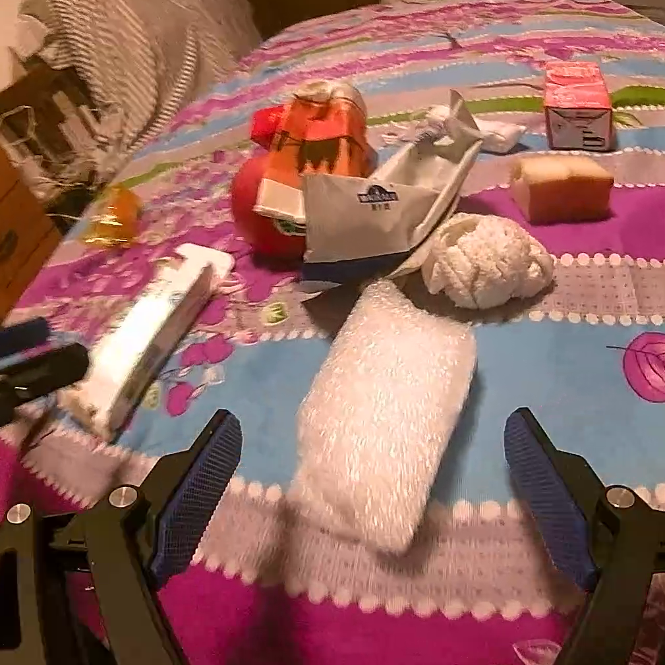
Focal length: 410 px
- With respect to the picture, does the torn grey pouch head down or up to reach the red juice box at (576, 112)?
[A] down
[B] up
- [B]
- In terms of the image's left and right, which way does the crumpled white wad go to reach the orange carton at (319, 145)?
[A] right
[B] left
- [B]
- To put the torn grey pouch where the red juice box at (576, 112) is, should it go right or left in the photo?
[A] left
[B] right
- [B]
